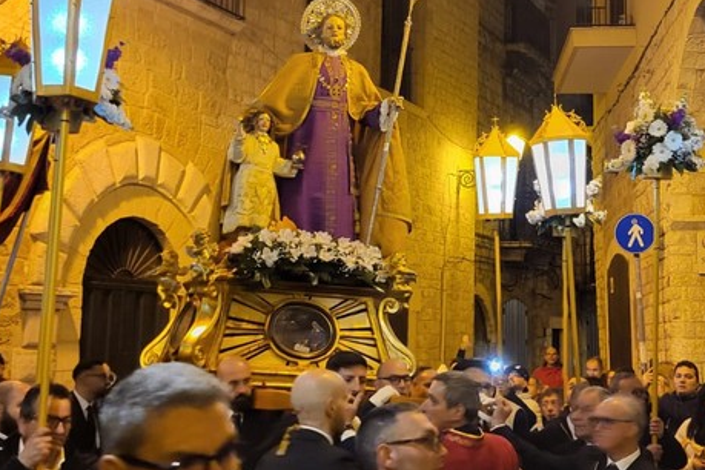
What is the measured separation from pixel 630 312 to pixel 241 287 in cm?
616

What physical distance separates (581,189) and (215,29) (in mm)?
6100

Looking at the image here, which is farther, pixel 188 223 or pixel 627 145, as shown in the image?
pixel 188 223

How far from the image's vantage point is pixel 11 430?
4.35 meters

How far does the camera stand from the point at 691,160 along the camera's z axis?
6300mm

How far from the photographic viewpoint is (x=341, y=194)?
7.52 m

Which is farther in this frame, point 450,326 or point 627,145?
point 450,326

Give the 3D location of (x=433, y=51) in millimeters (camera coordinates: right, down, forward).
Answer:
(1385, -3129, 17163)

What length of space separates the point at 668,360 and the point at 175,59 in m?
6.04

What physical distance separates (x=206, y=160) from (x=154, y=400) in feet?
33.0

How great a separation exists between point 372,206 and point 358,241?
56cm

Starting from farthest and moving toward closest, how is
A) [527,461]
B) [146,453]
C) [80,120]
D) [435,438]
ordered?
[527,461] → [80,120] → [435,438] → [146,453]

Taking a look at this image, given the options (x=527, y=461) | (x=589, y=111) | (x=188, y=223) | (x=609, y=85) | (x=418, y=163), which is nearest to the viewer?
(x=527, y=461)

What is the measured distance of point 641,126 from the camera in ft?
20.9

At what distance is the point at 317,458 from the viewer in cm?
377

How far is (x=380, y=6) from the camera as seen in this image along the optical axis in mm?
15836

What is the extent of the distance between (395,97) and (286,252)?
5.20ft

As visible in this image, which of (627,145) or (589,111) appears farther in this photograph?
(589,111)

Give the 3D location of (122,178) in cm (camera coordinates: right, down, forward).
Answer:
(-227, -56, 1022)

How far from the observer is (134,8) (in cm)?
1046

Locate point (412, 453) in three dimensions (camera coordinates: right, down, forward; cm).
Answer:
(17, 60, 282)

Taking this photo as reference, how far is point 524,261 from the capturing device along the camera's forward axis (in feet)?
70.3

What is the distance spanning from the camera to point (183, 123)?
11273 mm
